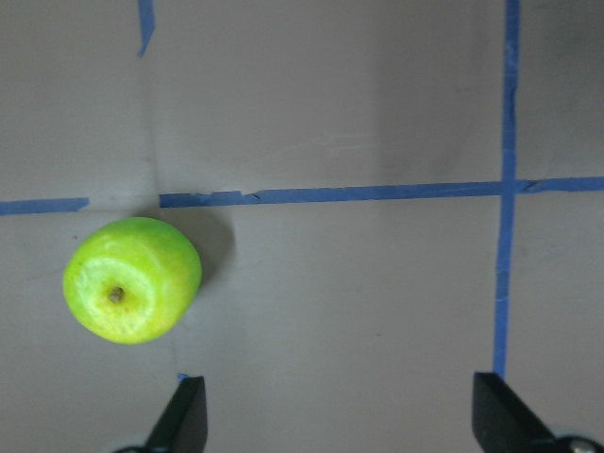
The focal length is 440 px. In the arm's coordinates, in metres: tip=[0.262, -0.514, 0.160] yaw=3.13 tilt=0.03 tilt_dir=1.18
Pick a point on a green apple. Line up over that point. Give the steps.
Green apple: at (133, 277)
Going straight down, the gripper lands at: (323, 272)
Error right in the image ≈ -0.117 m
Error up in the image ≈ 0.014 m
Image right, in the arm's axes = (cos(yaw), sin(yaw)) = (cos(3.13), sin(3.13)) = (-1.000, 0.012)
Image up, in the arm's axes = (-sin(yaw), cos(yaw)) = (-0.012, -1.000)
Move = error right × image right + error up × image up = -0.117 × (-1.000, 0.012) + 0.014 × (-0.012, -1.000) = (0.117, -0.015) m
New position = tip + move = (0.262, -0.514) + (0.117, -0.015) = (0.379, -0.529) m
Length of the move = √(0.117² + (-0.015)²) = 0.118 m
Already lined up (within 0.02 m)? 0.118 ≥ 0.02, so no
